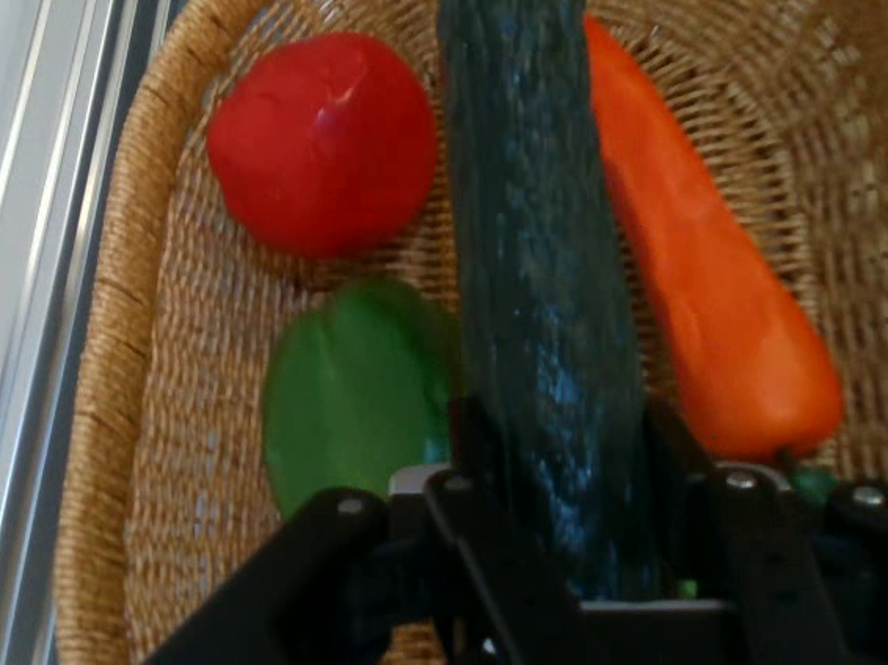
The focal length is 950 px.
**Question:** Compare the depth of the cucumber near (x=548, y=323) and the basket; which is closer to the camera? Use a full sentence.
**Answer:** Comparing the cucumber near (x=548, y=323) with the basket, the nearer to the camera is the cucumber.

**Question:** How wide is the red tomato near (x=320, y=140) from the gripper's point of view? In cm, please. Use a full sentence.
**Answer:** Width-wise, the red tomato near (x=320, y=140) comes in at 7.6cm.

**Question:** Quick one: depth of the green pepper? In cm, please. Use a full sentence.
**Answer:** Along the camera's viewing axis, the green pepper is 26.7cm out.

